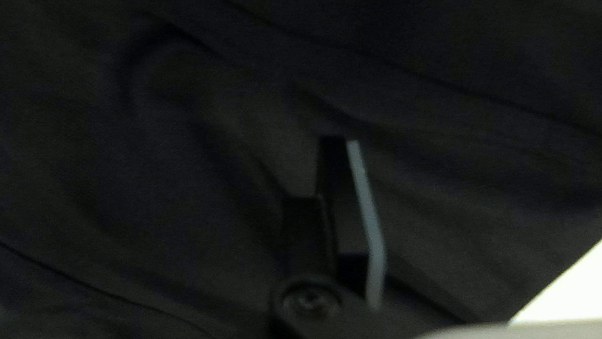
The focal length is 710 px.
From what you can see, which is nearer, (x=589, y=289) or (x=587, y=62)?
(x=587, y=62)

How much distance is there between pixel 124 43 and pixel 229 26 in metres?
0.03

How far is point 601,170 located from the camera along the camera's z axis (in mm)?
171

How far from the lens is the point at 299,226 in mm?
126

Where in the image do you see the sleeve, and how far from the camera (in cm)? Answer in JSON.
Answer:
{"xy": [412, 33], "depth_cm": 15.8}

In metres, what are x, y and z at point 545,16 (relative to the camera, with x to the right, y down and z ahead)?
(0.051, -0.032, 0.152)

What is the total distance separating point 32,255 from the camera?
0.21m

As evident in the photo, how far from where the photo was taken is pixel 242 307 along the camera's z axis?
8.63 inches

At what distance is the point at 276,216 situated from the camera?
0.651ft

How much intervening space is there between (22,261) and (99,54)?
79 mm

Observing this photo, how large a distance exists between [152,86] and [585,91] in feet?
0.33

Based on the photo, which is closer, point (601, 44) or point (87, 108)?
point (601, 44)

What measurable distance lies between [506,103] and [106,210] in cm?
11.2

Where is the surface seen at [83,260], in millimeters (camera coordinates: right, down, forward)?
(-66, 27, 212)

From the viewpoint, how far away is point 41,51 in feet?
0.56

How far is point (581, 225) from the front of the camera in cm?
18.2

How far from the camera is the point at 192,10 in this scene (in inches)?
6.30

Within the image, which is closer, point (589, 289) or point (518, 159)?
point (518, 159)
